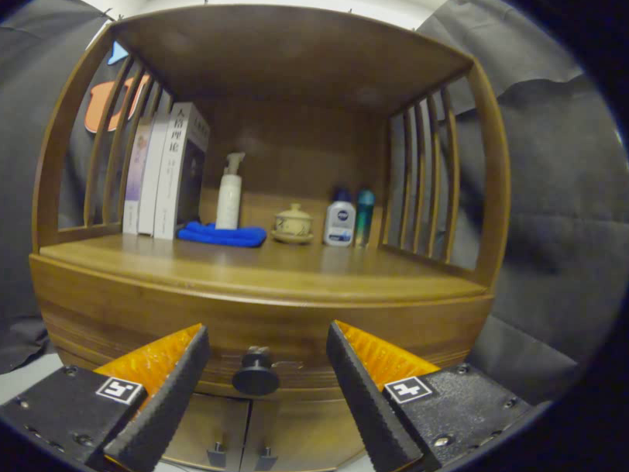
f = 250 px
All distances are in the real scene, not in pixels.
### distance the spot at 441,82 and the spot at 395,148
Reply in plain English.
Looks like 0.228 m.

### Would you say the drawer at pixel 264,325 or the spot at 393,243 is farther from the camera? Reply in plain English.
That would be the spot at 393,243.

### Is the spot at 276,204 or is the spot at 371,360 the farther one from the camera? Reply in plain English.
That's the spot at 276,204.

